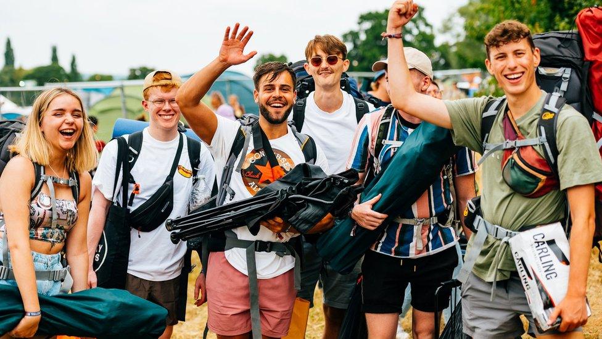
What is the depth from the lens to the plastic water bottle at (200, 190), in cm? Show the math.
Opposite edges: (200, 174), (191, 211)
Actual size across the line of sight ~ 26.8 cm
Size in pixels = sqrt((200 - 191)**2 + (211 - 174)**2) = 38 px
Focal length ~ 600 px
Depth = focal length * actual size / size in pixels = 600 * 26.8 / 38 = 423.2 cm
